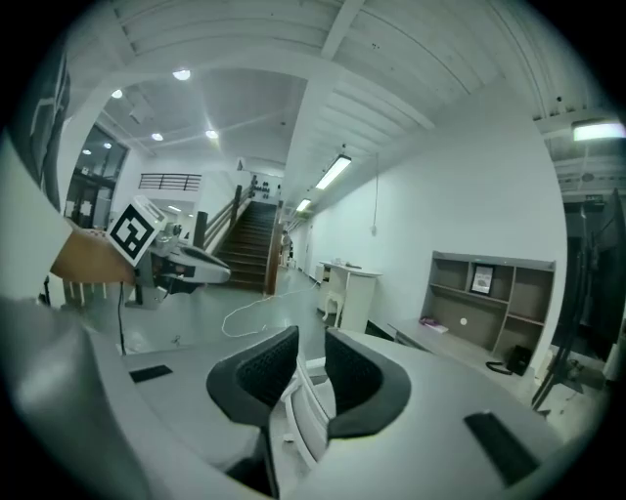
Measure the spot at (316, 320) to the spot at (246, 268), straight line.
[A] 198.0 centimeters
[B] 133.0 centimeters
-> A
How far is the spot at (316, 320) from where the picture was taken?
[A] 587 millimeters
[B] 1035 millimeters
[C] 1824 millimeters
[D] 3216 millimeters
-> C
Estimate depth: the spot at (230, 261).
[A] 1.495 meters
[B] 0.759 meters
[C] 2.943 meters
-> C
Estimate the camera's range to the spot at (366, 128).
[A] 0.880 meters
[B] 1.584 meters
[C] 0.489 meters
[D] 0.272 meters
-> B
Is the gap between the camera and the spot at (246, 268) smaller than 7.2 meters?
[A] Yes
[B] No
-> A
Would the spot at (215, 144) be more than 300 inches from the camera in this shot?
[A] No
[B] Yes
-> A
